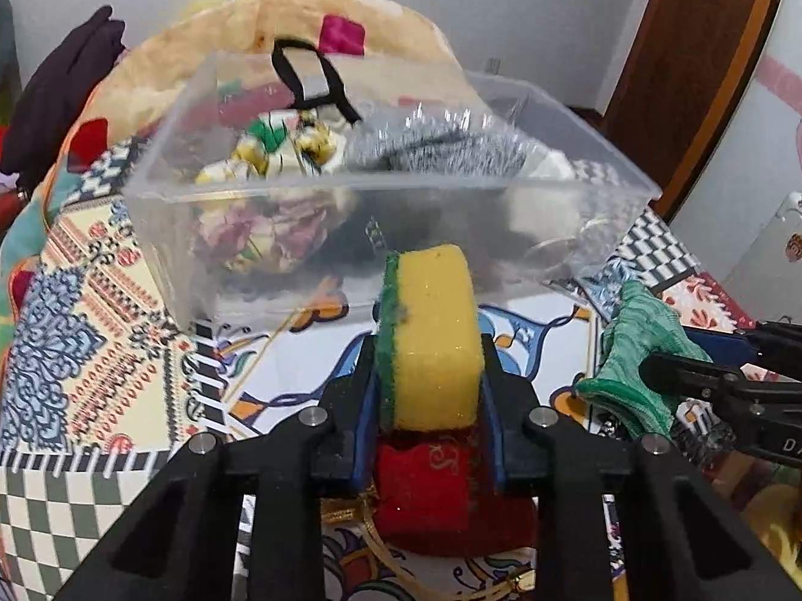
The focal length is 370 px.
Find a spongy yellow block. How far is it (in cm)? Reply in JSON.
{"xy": [437, 357], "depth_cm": 9.5}
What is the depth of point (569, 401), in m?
0.161
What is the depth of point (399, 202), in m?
0.133
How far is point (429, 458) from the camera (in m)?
0.106
